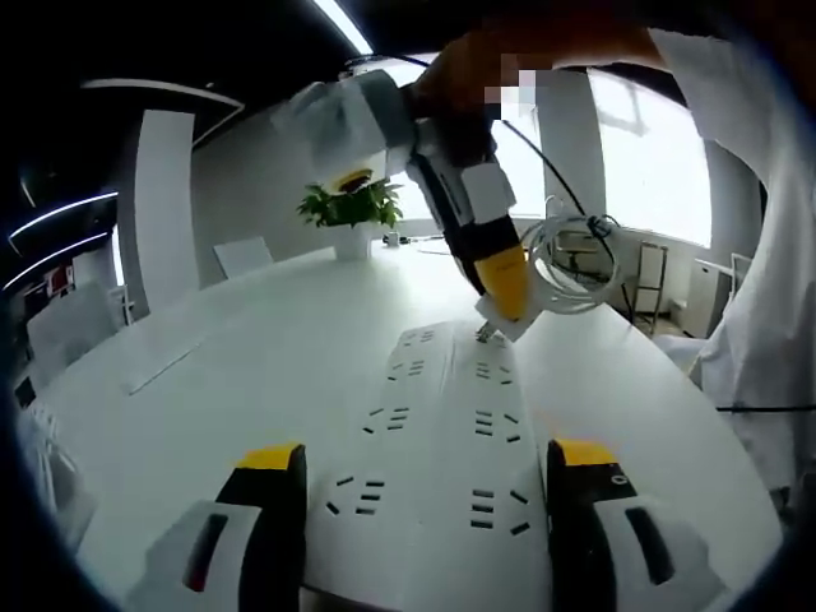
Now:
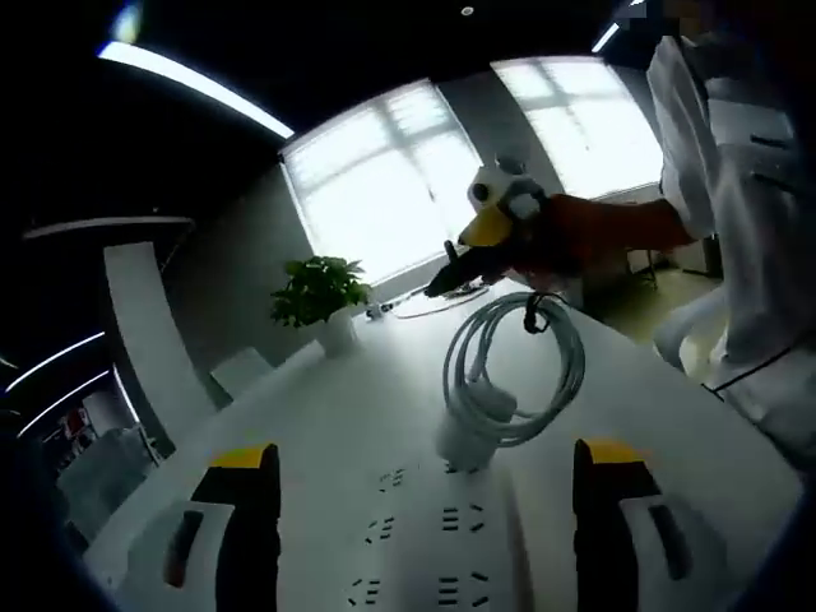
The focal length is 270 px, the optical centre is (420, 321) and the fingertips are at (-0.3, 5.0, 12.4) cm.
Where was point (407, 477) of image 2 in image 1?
[425, 369]
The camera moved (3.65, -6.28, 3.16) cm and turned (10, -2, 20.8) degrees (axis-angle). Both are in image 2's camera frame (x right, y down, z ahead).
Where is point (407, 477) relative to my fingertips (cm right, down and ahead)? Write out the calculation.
In image 1: (425, 369)
Lens distortion: too large to triangulate
Depth ≈ 16.8 cm
Right of the camera ≈ -0.9 cm
Down from the camera ≈ 11.1 cm
From the fingertips = (right, down, depth) - fingertips = (-0.9, 11.1, 16.8) - (-0.3, 5.0, 12.4) = (-0.6, 6.1, 4.4) cm
Is that point where the fingertips would close? no
